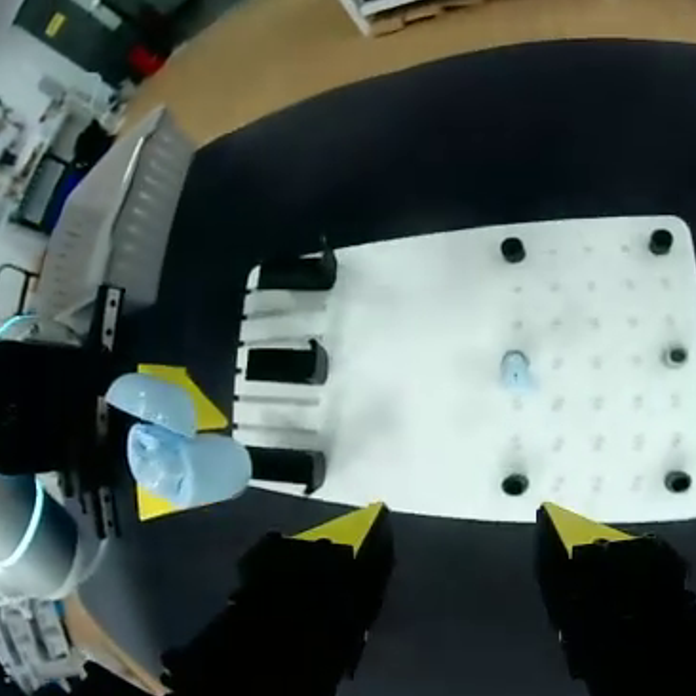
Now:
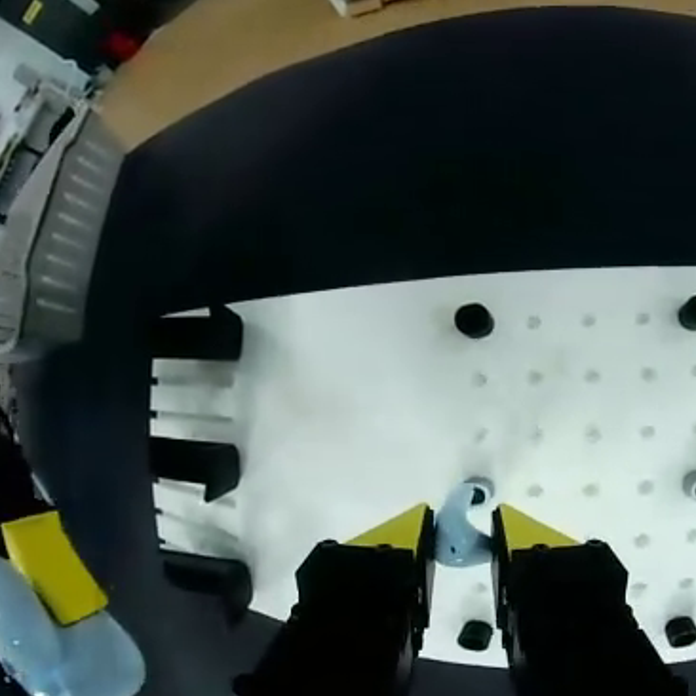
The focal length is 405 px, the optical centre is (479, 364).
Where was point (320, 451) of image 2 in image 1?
[397, 348]
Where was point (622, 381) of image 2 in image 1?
[613, 289]
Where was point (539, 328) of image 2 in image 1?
[556, 254]
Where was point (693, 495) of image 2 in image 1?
[669, 362]
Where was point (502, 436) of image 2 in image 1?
[532, 326]
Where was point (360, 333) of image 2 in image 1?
[430, 264]
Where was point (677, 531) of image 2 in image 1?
[663, 395]
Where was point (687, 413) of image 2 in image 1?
[660, 309]
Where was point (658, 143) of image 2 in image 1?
[636, 136]
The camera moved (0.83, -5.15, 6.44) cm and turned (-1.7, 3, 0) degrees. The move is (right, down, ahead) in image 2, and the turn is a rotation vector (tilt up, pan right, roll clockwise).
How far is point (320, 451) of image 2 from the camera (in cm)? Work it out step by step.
In image 1: (397, 348)
Lens distortion: too large to triangulate
Depth by eye ≈ 15.6 cm
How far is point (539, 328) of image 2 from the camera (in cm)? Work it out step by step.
In image 1: (556, 254)
Lens distortion: small
With the camera's turn undone = (556, 254) rotated by (1.7, -3, 0) degrees = (535, 242)
Shift in y = 242 - 328 = -86 px
Pixels from centre = 242 - 364 = -122 px
Depth = (focal length · move down - pixels from centre · move ahead) / shift = (405 · (-5.15) - (-122) · 6.44) / (-86) = (-2085.75 - (-785.68)) / (-86) = -1300.07 / (-86) = 15.1 cm
